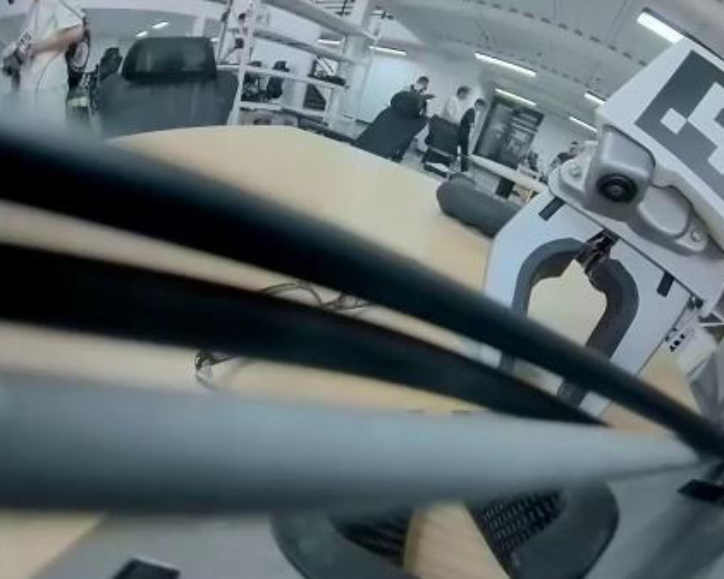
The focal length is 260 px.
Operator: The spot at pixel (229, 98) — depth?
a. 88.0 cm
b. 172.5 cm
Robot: a
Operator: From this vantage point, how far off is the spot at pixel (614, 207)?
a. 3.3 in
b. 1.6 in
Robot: a
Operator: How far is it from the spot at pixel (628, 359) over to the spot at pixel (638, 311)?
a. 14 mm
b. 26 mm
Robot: b
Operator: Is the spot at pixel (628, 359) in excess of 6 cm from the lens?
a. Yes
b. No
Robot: a
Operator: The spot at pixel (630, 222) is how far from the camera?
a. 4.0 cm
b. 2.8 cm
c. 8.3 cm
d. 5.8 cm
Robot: c
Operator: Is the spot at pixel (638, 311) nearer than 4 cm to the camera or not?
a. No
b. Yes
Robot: a
